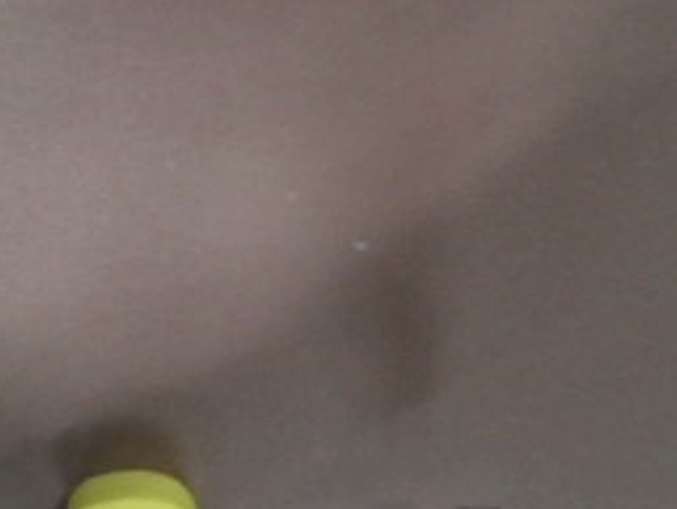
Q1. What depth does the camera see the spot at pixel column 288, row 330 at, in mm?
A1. 159

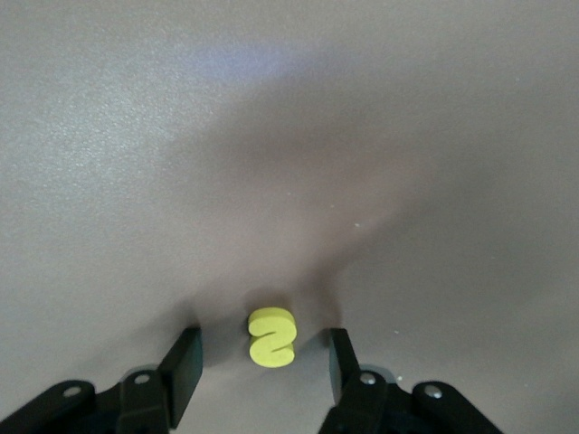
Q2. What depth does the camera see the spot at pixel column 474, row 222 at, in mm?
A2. 148

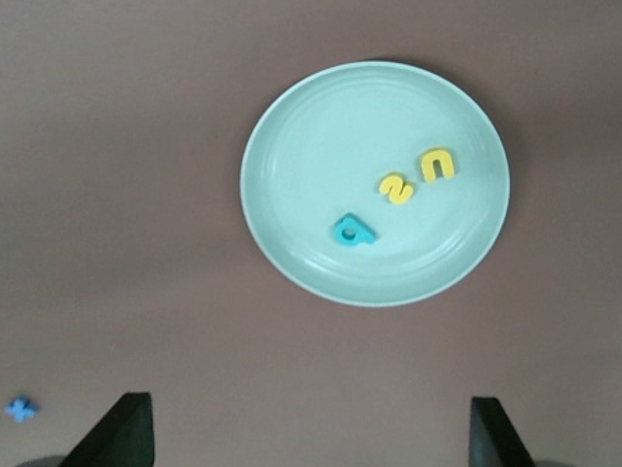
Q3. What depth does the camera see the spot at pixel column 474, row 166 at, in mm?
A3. 392

